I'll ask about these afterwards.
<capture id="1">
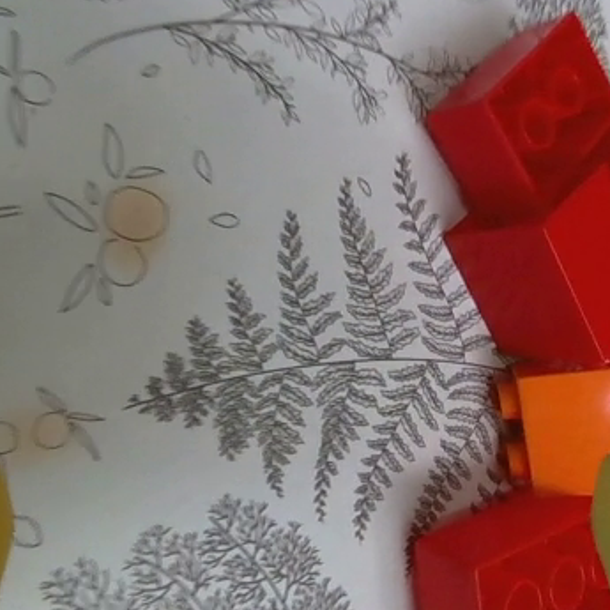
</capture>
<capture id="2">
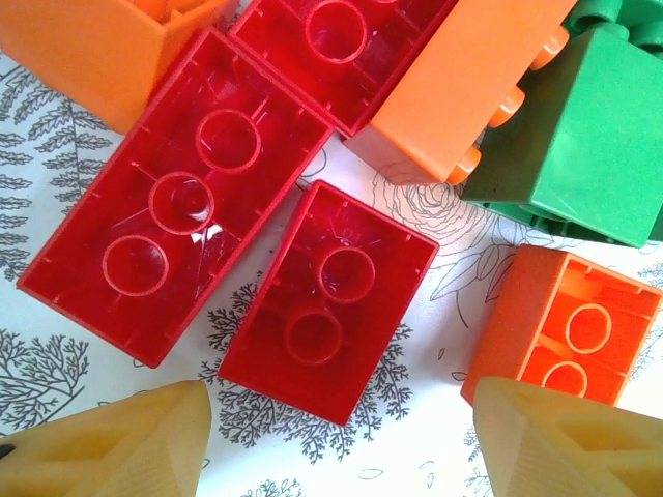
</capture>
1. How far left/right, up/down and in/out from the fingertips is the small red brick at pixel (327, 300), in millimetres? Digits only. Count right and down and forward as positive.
[-4, -17, +15]
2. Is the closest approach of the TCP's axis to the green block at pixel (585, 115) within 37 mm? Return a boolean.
False
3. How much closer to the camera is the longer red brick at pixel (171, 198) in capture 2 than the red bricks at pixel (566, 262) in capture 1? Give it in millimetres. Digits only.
70
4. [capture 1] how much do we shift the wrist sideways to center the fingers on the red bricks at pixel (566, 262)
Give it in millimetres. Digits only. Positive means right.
+62
